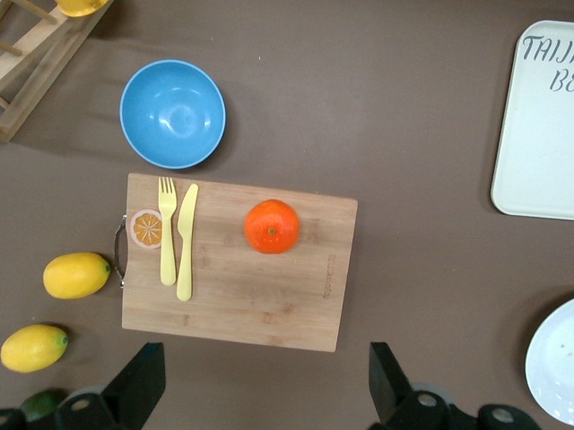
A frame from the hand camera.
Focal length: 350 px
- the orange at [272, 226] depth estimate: 44.7 centimeters.
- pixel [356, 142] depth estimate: 49.9 centimeters.
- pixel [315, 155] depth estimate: 50.2 centimeters.
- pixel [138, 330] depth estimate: 53.3 centimeters.
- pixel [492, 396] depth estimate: 55.6 centimeters.
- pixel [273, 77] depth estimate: 48.6 centimeters.
